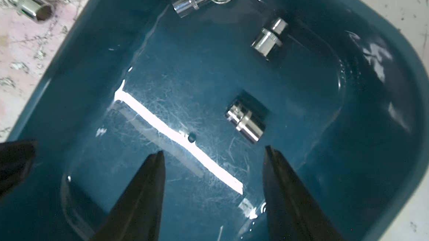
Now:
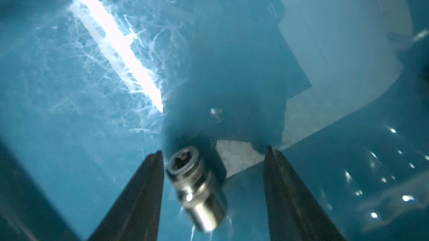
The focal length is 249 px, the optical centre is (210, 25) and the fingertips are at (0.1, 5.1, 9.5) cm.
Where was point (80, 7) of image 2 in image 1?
[111, 111]
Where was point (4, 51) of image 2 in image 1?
[83, 148]
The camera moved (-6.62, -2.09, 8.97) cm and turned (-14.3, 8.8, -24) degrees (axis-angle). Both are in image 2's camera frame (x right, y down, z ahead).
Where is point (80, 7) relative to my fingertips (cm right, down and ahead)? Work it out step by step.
In image 1: (111, 111)
Lens distortion: small, but non-square pixels can throw off triangulation
Depth ~ 9.6 cm
Right of the camera = (x - centre x) * depth / focal length = (80 - 210) * 9.6 / 249 = -5.0 cm
Down from the camera = (y - centre y) * depth / focal length = (7 - 25) * 9.6 / 249 = -0.7 cm
Offset = (right, down, depth) - fingertips = (-5.0, -0.7, 9.6) - (0.1, 5.1, 9.5) = (-5.1, -5.8, 0.1) cm
Between the fingers? no
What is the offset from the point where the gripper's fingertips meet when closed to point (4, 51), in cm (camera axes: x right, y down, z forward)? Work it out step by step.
In image 1: (83, 148)
Lens distortion: small, but non-square pixels can throw off triangulation
Depth ~ 9.9 cm
Right of the camera = (x - centre x) * depth / focal length = (4 - 210) * 9.9 / 249 = -8.2 cm
Down from the camera = (y - centre y) * depth / focal length = (51 - 25) * 9.9 / 249 = 1.0 cm
Offset = (right, down, depth) - fingertips = (-8.2, 1.0, 9.9) - (0.1, 5.1, 9.5) = (-8.3, -4.1, 0.4) cm
Between the fingers? no
